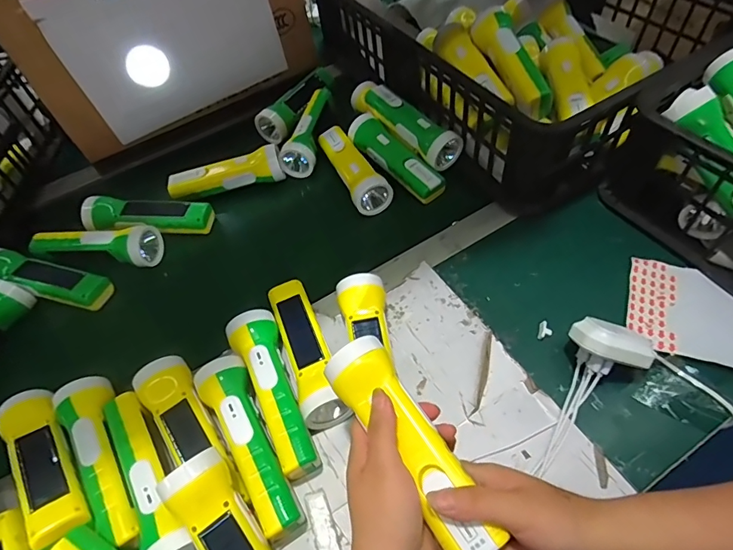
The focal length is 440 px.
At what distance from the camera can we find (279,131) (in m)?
0.69

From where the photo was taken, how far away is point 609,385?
428 mm

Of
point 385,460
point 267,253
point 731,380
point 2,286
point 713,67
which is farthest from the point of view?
point 267,253

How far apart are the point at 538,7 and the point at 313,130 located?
21.28 inches

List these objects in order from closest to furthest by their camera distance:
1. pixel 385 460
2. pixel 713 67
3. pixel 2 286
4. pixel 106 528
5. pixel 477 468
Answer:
1. pixel 385 460
2. pixel 477 468
3. pixel 106 528
4. pixel 713 67
5. pixel 2 286

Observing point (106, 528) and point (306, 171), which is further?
point (306, 171)

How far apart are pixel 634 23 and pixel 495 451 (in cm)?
69.5

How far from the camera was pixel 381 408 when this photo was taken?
31.3cm

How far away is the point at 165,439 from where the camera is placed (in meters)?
0.41

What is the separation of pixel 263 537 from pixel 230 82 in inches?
25.14

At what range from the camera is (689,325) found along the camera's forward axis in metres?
0.45

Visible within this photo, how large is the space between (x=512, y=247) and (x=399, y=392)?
296 mm

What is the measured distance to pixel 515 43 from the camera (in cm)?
53.7

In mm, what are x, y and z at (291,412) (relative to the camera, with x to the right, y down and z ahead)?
(-70, 128, 410)

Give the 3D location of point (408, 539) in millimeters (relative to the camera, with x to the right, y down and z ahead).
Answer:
(26, 164, 272)

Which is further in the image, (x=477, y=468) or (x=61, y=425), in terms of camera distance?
(x=61, y=425)

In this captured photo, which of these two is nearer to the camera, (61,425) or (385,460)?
(385,460)

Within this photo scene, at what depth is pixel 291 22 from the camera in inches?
27.38

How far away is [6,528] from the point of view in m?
0.38

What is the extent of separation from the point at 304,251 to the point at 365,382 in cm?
39.9

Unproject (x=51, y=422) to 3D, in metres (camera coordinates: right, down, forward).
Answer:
(-0.308, 0.145, 0.429)

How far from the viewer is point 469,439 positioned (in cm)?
41.6
